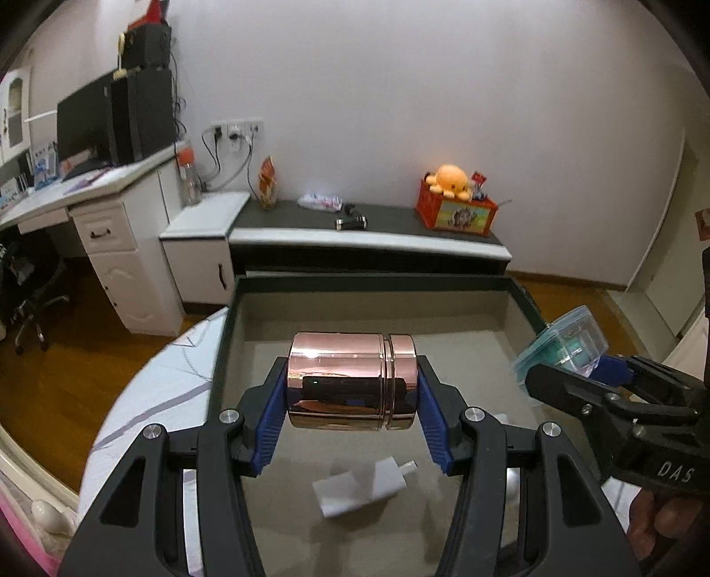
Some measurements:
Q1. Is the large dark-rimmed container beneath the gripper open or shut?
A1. Open

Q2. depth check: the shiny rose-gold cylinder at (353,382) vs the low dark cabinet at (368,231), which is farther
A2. The low dark cabinet.

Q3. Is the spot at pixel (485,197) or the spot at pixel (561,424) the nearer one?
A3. The spot at pixel (561,424).

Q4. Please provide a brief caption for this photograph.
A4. Gripper holding a shiny copper-coloured cylinder indoors

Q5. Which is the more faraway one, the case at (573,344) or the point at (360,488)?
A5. The point at (360,488).

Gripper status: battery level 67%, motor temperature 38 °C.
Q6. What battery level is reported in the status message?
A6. 67%

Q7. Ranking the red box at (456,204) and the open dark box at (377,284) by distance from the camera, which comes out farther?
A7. The red box.

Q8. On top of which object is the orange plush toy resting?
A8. A red box

